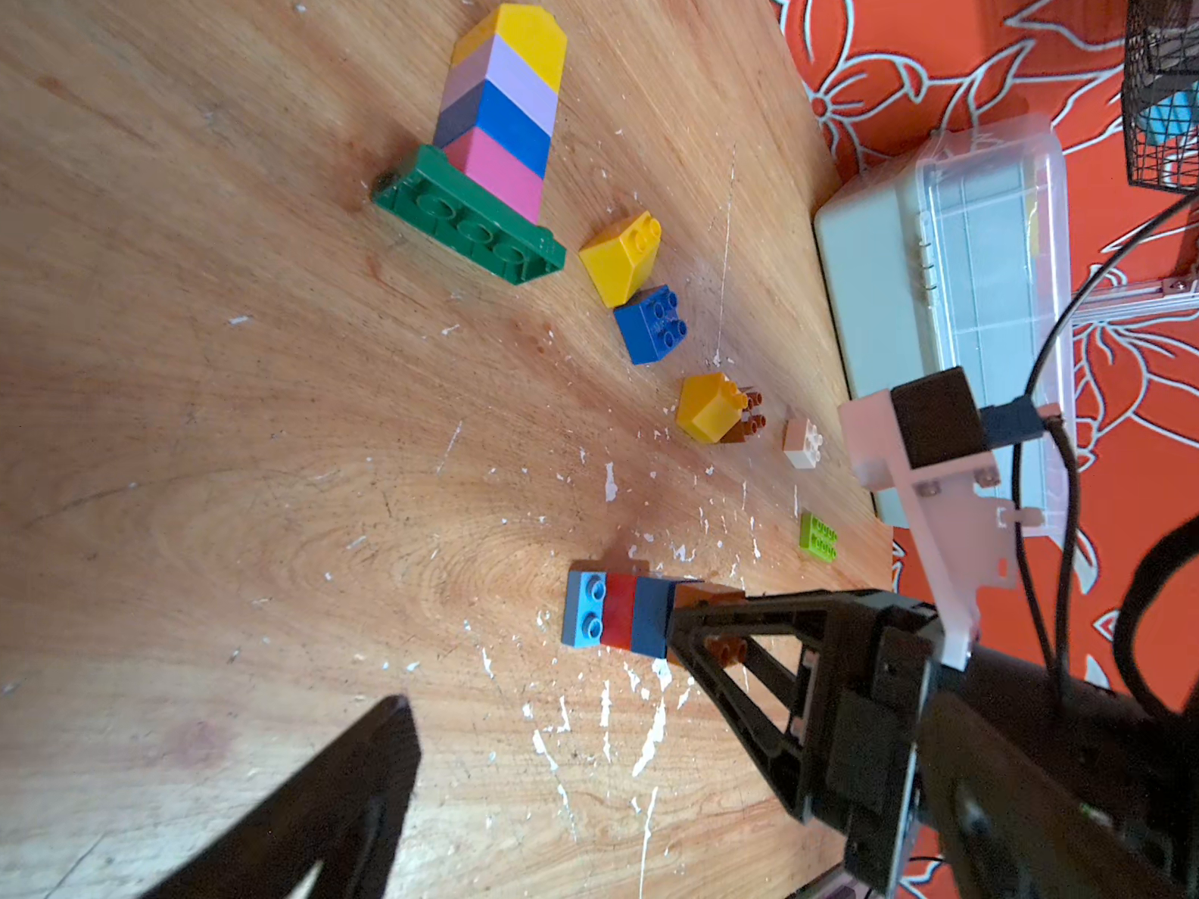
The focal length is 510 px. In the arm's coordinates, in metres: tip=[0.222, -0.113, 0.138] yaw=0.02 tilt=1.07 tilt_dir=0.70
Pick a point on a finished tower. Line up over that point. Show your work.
Finished tower: pixel (501, 124)
Spot straight below the gripper: (355, 623)
Offset right in the picture ≈ 0.028 m
Offset up in the picture ≈ 0.168 m
Picture right, in the arm's axes = (cos(yaw), sin(yaw)) = (cos(0.02), sin(0.02)) = (1.000, 0.020)
Picture up, in the arm's axes = (-sin(yaw), cos(yaw)) = (-0.020, 1.000)
Move = offset right * picture right + offset up * picture up = 0.028 * (1.000, 0.020) + 0.168 * (-0.020, 1.000) = (0.025, 0.169) m
Goal = tip + move = (0.222, -0.113) + (0.025, 0.169) = (0.247, 0.056) m
Length of the move = sqrt(0.025^2 + 0.169^2) = 0.171 m
Lined up before moving (within 0.02 m)? 0.171 >= 0.02, so no
